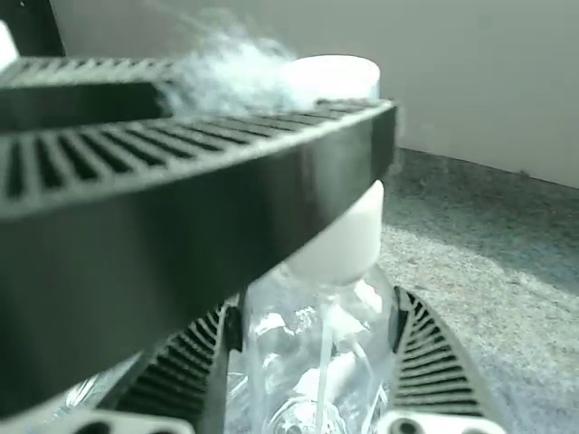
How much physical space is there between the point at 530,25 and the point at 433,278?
0.25m

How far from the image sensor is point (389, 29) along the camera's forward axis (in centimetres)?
41.8

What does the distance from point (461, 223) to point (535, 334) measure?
118mm

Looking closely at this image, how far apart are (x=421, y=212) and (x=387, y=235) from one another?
0.05 metres

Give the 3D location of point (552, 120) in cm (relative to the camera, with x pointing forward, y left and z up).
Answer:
(39.0, -24.1, 9.3)

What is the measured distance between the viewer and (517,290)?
0.29 meters

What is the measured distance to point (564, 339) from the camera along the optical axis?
25.7 cm

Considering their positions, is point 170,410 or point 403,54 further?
point 403,54

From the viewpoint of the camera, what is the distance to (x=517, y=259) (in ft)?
1.05

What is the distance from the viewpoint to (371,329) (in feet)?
0.36

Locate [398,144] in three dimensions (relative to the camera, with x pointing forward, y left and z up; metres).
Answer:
(0.476, -0.115, 0.086)

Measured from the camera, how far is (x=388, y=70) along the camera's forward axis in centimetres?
43.9

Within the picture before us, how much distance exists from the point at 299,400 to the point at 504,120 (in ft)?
1.28

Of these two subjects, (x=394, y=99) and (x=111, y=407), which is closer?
(x=111, y=407)

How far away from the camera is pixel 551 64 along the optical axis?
36.8 centimetres

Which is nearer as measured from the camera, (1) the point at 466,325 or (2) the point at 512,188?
(1) the point at 466,325

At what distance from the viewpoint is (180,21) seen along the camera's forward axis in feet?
1.75

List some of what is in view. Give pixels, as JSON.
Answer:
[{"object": "clear bottle", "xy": [317, 371]}]
